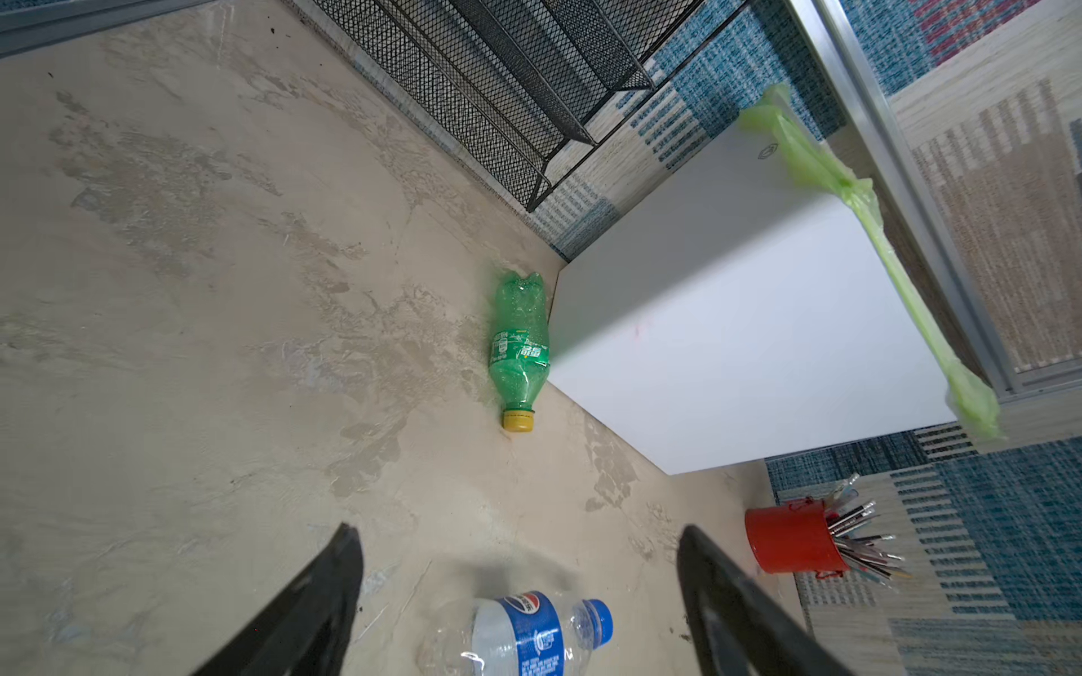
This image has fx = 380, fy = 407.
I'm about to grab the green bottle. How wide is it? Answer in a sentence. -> I'd put it at 5.8 centimeters.
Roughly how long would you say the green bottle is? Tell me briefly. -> Around 15.2 centimeters long.
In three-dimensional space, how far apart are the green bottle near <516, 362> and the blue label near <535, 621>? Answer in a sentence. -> It's about 19.5 centimeters.
